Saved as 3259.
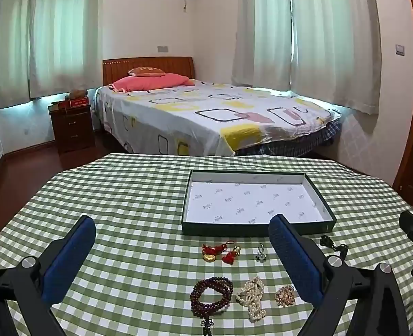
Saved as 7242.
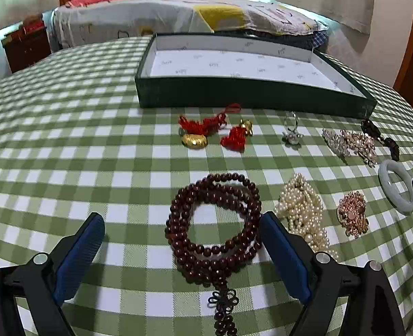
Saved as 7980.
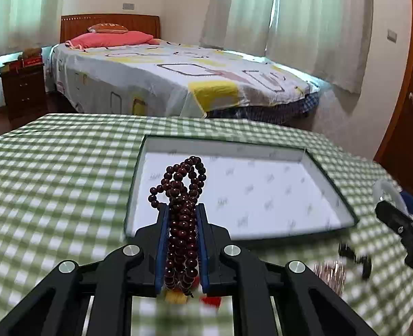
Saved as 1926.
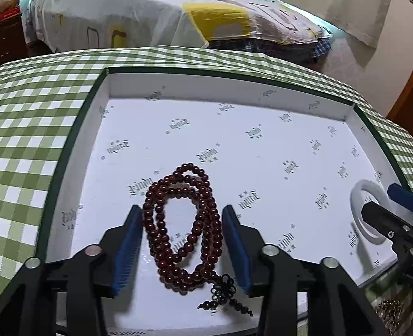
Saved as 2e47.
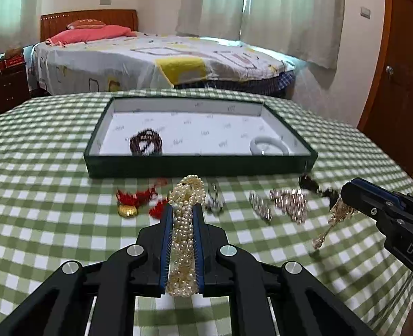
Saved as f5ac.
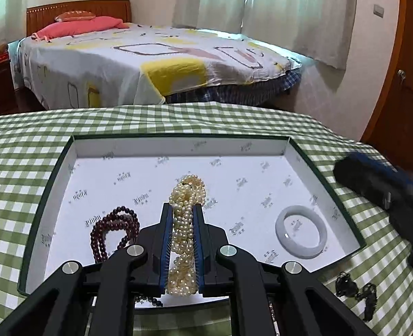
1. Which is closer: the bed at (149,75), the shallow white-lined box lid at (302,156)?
The shallow white-lined box lid
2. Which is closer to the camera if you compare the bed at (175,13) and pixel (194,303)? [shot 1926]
Pixel (194,303)
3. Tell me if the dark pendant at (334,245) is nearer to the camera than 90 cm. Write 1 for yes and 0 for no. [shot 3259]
1
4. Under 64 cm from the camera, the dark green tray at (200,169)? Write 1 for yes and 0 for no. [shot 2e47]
1
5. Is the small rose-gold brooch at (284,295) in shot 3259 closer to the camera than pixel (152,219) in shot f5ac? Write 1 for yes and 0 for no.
0
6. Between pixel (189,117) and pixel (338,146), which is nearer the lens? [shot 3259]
Pixel (189,117)
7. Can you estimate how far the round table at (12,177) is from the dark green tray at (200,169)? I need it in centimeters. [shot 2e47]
~26.9 cm
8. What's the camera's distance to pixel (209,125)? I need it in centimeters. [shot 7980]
~53.9 cm
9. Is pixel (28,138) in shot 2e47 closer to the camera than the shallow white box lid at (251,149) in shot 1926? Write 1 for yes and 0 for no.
0
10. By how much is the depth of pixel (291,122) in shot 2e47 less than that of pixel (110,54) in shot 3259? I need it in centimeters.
165.1 cm
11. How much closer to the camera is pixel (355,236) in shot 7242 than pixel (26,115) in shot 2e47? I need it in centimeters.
22.0 cm
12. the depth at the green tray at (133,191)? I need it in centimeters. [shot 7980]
~24.9 cm
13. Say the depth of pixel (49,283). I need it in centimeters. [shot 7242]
~5.2 cm
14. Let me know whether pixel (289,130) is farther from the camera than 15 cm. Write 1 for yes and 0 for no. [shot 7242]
1
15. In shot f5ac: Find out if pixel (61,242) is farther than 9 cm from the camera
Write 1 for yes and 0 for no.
1
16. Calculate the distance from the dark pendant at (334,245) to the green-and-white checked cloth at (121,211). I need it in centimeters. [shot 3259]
~47.7 cm
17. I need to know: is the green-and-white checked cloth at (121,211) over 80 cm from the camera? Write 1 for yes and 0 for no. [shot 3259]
0
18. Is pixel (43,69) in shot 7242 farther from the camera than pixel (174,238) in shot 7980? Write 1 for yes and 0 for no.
1
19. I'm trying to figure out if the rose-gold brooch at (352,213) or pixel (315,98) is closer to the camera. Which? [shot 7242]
The rose-gold brooch at (352,213)
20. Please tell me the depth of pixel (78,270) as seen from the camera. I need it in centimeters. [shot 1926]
~6.0 cm
